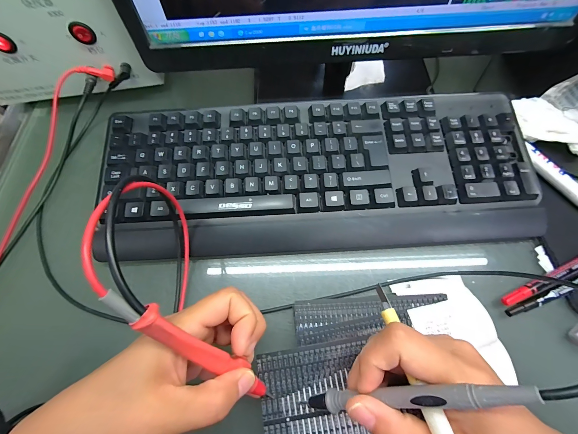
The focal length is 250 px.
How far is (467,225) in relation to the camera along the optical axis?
247 millimetres

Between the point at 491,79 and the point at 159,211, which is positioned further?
the point at 491,79

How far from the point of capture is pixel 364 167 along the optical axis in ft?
0.819

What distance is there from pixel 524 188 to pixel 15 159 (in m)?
0.563

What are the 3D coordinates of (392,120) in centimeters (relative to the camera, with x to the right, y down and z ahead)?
(10.9, -10.2, 26.3)

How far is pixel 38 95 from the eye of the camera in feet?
1.032

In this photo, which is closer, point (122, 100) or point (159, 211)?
point (159, 211)

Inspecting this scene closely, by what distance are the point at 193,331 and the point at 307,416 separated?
11.2 centimetres

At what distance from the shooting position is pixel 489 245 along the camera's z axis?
10.08 inches

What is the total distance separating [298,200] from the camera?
0.792 feet

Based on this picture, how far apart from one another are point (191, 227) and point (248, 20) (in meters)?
0.202

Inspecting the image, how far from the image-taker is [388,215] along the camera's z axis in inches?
9.53

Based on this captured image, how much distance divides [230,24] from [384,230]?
24.6 centimetres

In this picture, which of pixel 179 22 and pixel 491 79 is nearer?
pixel 179 22

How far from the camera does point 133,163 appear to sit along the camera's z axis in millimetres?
256

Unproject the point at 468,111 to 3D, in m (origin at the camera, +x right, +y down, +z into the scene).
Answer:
(0.192, -0.113, 0.268)

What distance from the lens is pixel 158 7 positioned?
0.225 metres

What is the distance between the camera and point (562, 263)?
0.239 metres

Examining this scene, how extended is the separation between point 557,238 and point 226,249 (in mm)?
329

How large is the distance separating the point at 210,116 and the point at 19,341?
28.0 centimetres

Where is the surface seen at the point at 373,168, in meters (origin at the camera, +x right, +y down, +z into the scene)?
(0.084, -0.048, 0.249)
